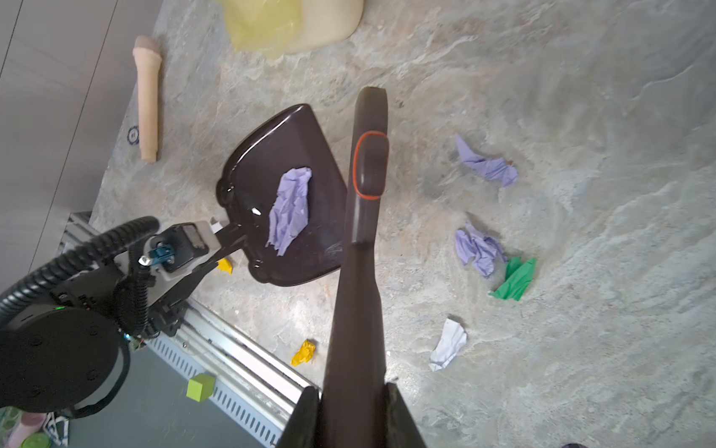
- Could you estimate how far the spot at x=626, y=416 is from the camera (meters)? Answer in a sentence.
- The spot at x=626, y=416 sits 0.338 meters from the camera.
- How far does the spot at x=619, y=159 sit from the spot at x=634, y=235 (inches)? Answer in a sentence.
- Taking depth into account, the spot at x=634, y=235 and the spot at x=619, y=159 are 3.4 inches apart.
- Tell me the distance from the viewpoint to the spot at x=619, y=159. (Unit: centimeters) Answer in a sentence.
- The spot at x=619, y=159 appears at a camera distance of 37.2 centimeters.
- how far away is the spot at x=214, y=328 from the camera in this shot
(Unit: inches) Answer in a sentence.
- The spot at x=214, y=328 is at a depth of 19.8 inches.
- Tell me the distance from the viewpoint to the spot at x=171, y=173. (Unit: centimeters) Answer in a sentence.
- Relative to the camera, the spot at x=171, y=173 sits at a depth of 56.9 centimeters.
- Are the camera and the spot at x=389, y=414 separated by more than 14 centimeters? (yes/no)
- No.
